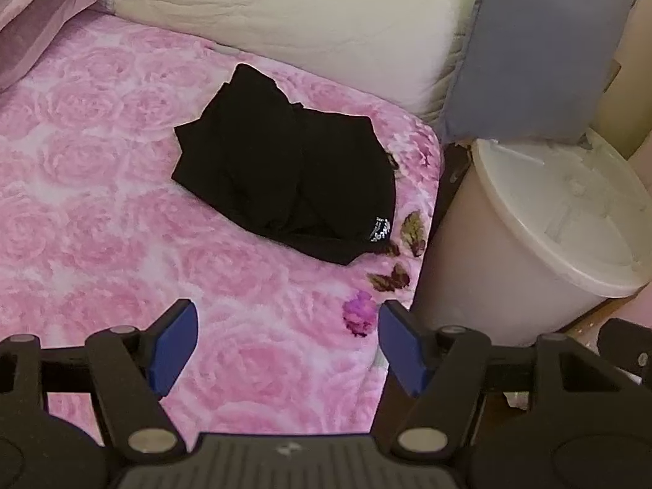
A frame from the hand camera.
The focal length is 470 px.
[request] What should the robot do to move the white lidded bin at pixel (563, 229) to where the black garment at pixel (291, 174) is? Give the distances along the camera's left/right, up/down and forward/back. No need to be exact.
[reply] left by 49 cm / up by 9 cm / back by 7 cm
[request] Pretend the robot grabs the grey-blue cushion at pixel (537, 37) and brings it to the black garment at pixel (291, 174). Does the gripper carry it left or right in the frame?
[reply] left
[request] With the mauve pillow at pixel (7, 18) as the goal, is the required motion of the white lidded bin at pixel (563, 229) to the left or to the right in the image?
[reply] left
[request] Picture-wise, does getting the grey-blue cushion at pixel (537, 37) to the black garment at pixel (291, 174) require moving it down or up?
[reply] down
